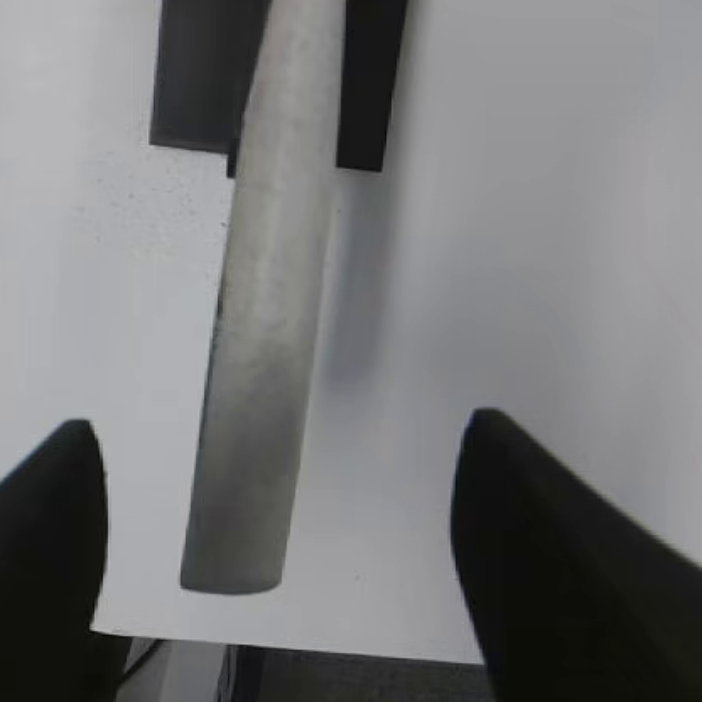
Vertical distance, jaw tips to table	16.8 cm.
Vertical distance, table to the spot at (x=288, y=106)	13.7 cm.
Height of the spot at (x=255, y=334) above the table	14.4 cm.
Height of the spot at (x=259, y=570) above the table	14.6 cm.
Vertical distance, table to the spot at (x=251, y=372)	14.5 cm.
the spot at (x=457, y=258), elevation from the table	0.0 cm.
